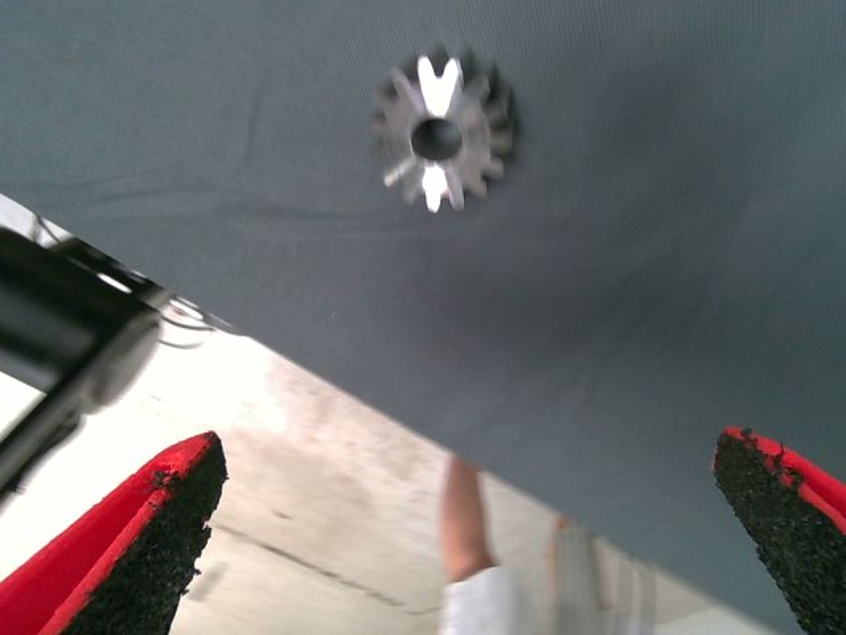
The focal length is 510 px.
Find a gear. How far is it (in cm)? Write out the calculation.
Location: (444, 131)
Endpoints: (435, 54), (454, 208)
Size in pixels = √((454 − 435)² + (208 − 54)²) = 155 px
Actual size ≈ 4.7 cm
Depth = focal length × actual size ÷ size in pixels = 510 × 4.7 ÷ 155 = 15.5 cm
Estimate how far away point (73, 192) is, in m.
0.207
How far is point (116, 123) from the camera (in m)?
0.186
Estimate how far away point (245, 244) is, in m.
0.210
